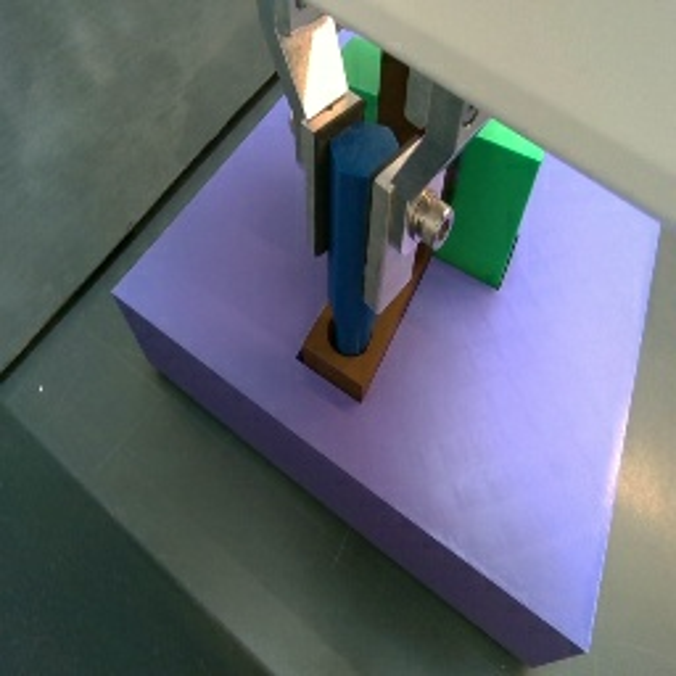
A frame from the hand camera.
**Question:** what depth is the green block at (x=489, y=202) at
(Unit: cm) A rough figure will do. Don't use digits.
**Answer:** seventeen centimetres

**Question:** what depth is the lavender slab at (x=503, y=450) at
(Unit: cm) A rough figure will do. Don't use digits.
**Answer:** sixteen centimetres

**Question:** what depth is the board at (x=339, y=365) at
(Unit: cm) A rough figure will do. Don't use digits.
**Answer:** seventeen centimetres

